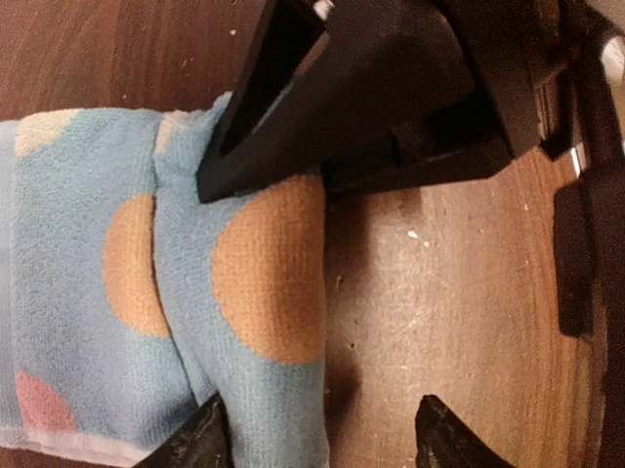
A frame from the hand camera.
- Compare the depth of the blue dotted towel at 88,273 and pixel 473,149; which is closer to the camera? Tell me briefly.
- pixel 473,149
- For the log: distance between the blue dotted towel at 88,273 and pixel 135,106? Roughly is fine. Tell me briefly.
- They're about 7 cm apart.
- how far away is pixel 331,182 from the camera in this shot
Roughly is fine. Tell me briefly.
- Close to 8 cm.
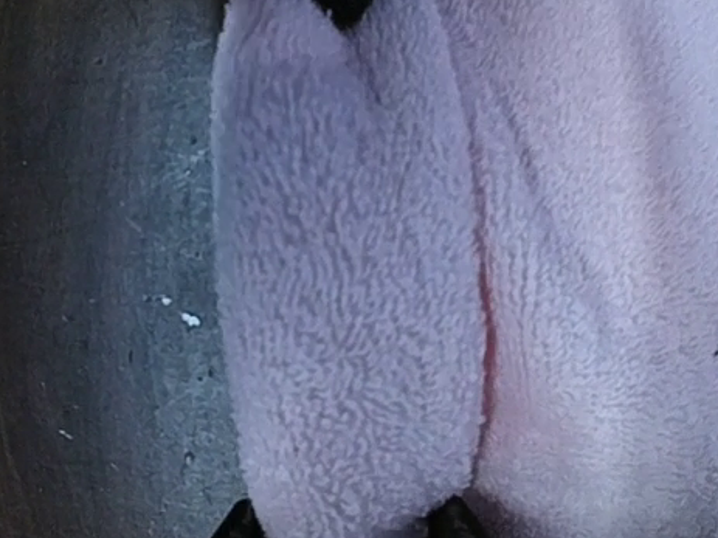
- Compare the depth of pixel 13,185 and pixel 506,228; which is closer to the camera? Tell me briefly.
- pixel 506,228
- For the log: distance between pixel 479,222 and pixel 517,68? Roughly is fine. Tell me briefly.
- They're about 3 cm apart.
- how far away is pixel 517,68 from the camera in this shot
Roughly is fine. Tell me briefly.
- Close to 9 cm.
